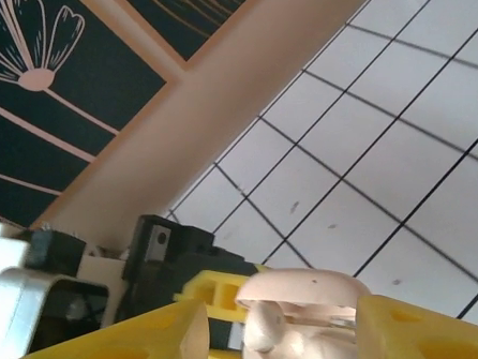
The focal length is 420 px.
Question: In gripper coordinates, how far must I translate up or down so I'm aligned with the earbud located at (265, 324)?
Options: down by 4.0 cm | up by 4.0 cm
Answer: down by 4.0 cm

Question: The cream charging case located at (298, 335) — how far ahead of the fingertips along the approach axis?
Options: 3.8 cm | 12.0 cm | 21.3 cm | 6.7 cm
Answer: 3.8 cm

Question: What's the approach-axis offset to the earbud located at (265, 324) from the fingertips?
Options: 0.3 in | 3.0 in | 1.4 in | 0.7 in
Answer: 1.4 in

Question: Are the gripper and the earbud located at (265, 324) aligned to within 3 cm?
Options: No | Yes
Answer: No

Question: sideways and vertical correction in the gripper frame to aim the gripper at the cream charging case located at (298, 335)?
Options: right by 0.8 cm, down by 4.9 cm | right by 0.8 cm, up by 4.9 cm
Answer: right by 0.8 cm, down by 4.9 cm

